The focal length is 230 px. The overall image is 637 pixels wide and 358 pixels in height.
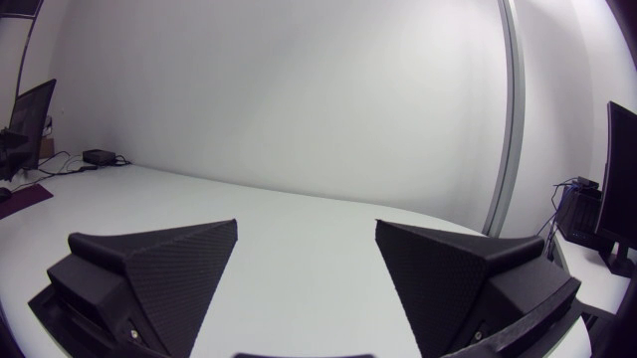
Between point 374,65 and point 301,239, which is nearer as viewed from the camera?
point 301,239

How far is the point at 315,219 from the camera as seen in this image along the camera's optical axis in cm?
59.9

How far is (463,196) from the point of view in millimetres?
753

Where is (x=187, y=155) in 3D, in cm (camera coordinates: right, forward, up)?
(-50.1, 83.3, 4.8)

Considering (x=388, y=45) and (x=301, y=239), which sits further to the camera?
(x=388, y=45)

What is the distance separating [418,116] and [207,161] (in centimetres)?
80.4

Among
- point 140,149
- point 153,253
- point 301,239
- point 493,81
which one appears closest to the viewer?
point 153,253

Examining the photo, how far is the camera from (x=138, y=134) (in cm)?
84.2

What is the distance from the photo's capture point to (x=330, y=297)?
0.996 feet

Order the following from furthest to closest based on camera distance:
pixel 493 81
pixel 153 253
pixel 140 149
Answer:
1. pixel 140 149
2. pixel 493 81
3. pixel 153 253

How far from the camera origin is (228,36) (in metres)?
0.715

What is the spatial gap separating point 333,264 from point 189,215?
0.372 m

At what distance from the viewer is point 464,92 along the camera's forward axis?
67.1 cm

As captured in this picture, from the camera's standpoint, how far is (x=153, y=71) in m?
0.770

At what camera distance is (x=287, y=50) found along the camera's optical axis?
0.712 meters

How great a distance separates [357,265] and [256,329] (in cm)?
23.6

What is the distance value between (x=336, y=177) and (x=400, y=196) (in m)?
0.248

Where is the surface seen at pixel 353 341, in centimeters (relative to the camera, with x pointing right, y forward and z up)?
(5.5, 21.8, -21.8)

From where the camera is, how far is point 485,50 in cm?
61.5

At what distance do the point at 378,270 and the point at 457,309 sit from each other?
14.75 inches

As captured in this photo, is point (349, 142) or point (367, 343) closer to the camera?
point (367, 343)

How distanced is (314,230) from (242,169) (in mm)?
413

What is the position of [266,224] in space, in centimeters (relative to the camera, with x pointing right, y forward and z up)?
(-10.7, 53.6, -13.9)
